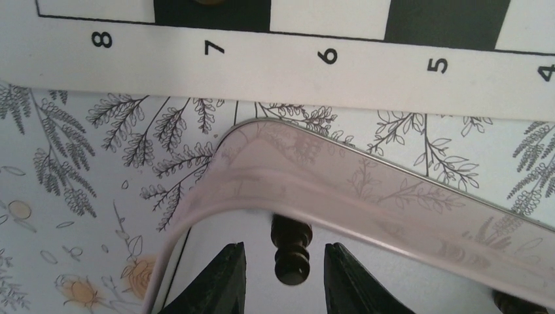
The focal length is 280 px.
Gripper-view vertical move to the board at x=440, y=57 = up
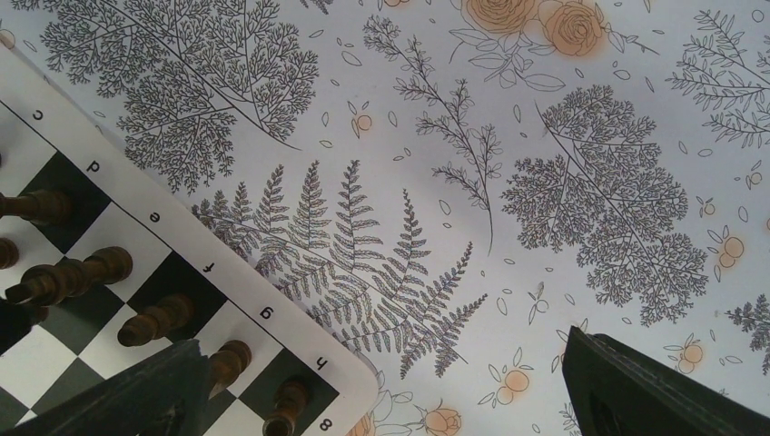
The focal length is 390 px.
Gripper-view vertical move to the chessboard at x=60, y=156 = up
